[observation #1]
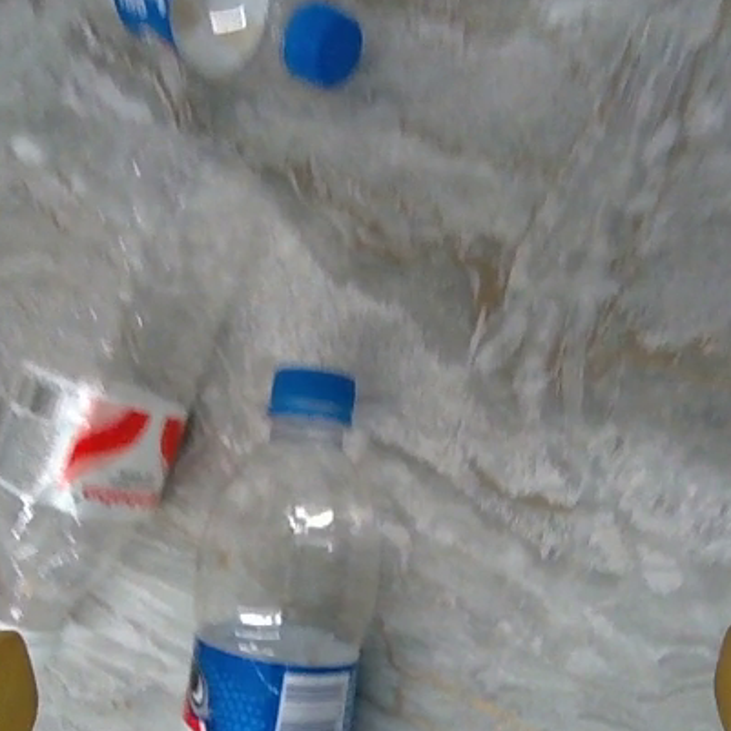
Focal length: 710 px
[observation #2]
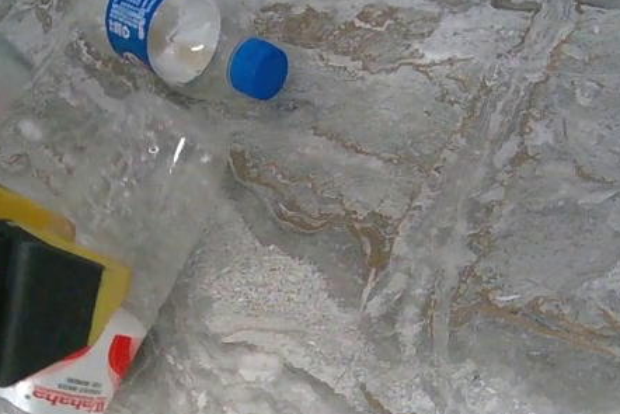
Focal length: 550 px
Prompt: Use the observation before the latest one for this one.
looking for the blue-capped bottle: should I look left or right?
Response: left

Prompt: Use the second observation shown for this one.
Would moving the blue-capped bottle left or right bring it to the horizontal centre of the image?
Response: right

